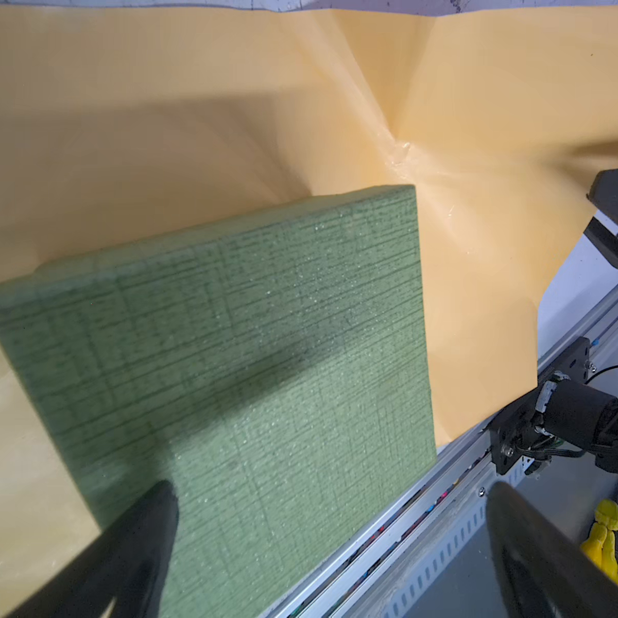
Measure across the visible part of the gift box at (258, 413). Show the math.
Physical size ≈ 13.1 cm
Opposite edges: (64, 461), (427, 372)
Size in pixels = sqrt((427 - 64)^2 + (461 - 372)^2) = 374 px
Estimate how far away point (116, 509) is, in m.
0.095
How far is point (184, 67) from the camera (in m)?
0.148
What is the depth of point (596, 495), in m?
0.622
